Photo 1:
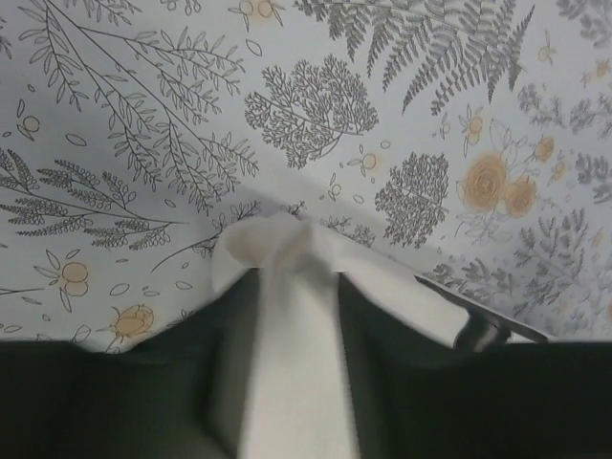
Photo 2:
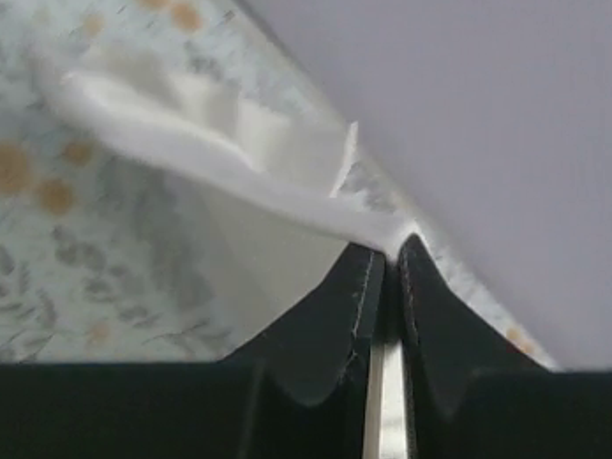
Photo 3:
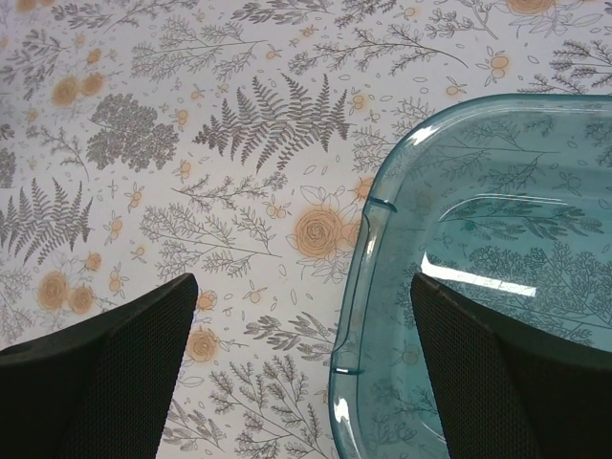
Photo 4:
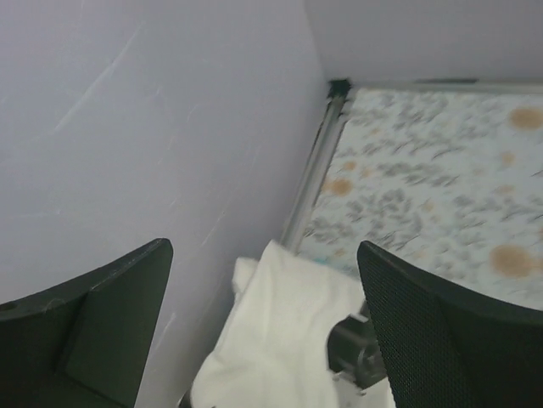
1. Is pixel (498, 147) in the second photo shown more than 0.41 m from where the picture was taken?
yes
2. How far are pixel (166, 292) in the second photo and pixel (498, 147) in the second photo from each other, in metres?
0.350 m
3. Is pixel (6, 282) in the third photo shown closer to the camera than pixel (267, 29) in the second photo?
yes
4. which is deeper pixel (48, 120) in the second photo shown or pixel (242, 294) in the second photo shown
pixel (242, 294) in the second photo shown
